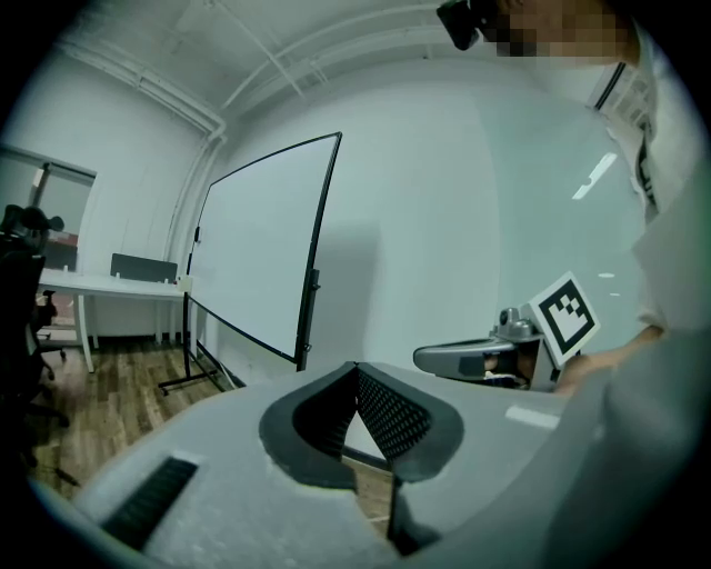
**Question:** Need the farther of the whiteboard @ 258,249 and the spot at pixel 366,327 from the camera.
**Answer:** The spot at pixel 366,327 is further.

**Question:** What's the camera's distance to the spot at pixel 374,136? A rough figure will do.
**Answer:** Roughly 36 inches from the viewpoint.

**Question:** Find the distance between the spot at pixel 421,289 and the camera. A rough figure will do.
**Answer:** That's 30 inches.

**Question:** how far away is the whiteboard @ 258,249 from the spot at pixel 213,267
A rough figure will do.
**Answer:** I'd say 17 inches.

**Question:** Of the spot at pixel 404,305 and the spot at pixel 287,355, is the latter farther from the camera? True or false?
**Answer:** false

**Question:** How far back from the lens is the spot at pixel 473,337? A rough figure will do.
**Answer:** I'd say 26 inches.

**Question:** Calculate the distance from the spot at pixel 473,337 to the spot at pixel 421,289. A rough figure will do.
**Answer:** Around 13 inches.

